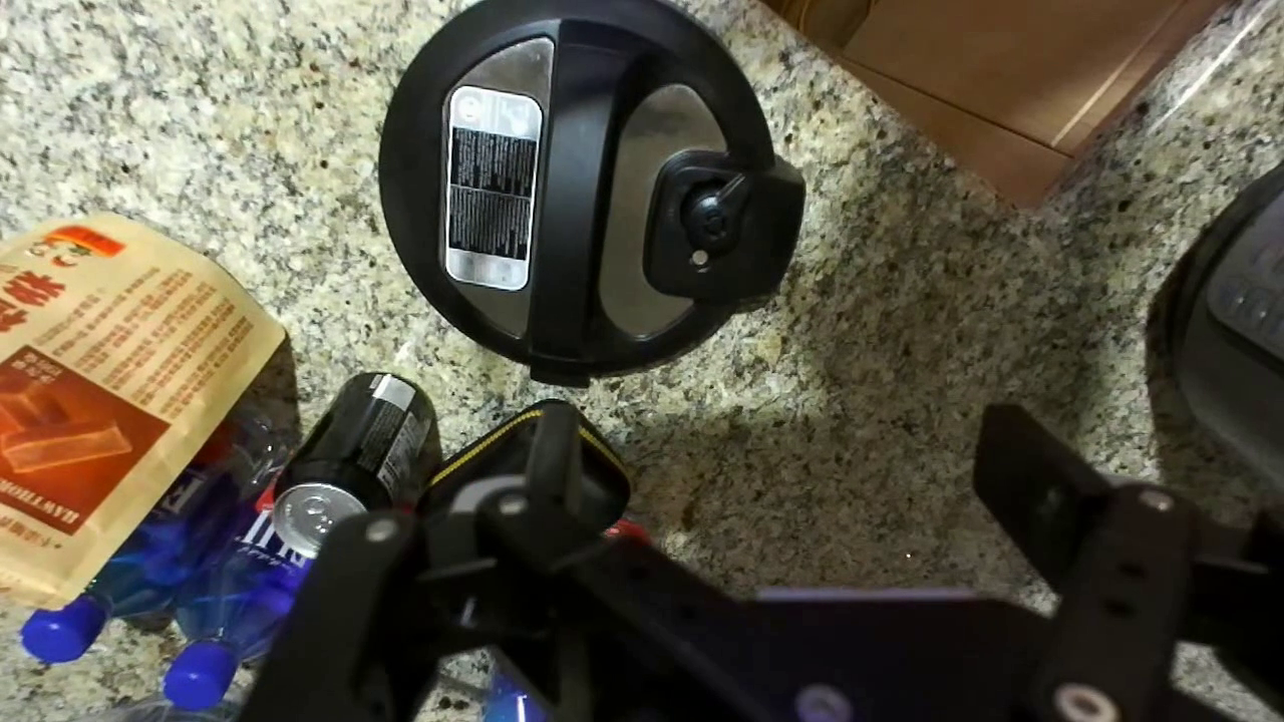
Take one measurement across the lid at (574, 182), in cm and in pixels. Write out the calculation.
Actual size ≈ 21.6 cm
Edges: (420, 290), (739, 67)
Apparent size = sqrt((739 - 420)^2 + (290 - 67)^2) = 389 px
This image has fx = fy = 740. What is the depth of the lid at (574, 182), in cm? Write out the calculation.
Distance = focal length * actual size / apparent size = 740 * 21.6 / 389 = 41.1 cm
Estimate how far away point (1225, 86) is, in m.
0.421
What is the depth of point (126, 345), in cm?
39.3
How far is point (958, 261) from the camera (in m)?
0.467
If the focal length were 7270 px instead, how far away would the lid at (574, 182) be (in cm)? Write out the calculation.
Distance = focal length * actual size / apparent size = 7270 * 21.6 / 389 = 403.7 cm
